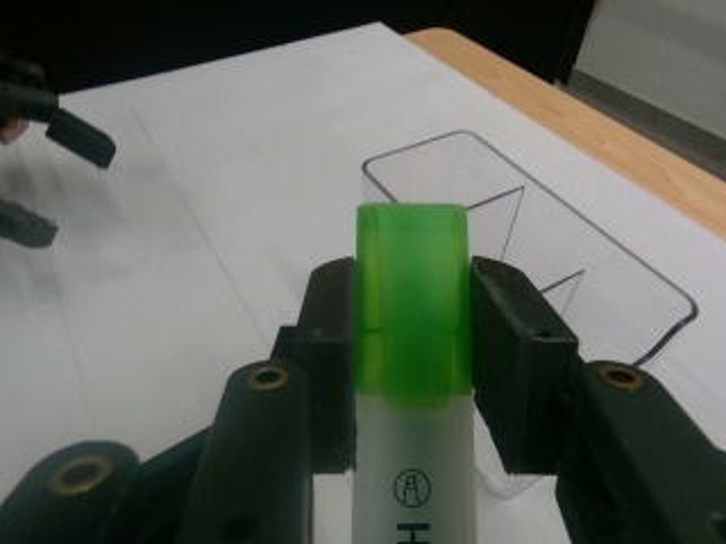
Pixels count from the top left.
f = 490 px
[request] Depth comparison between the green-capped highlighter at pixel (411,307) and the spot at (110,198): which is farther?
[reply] spot at (110,198)
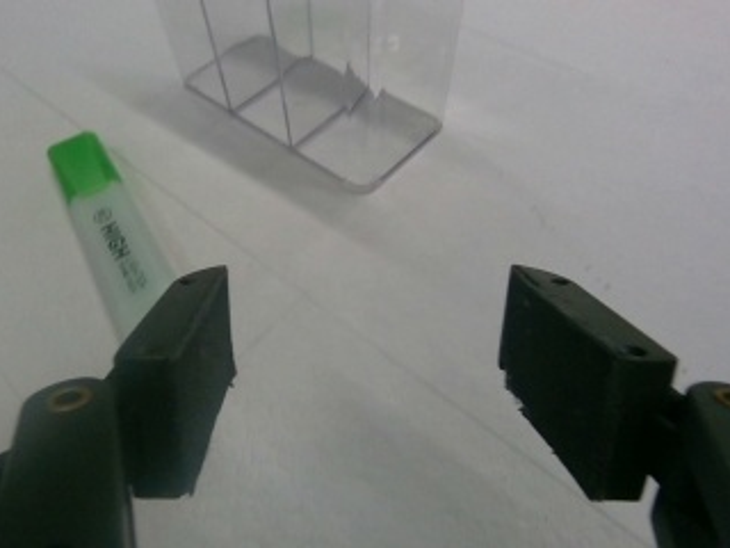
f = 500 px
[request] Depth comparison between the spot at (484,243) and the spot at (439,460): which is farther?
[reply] spot at (484,243)
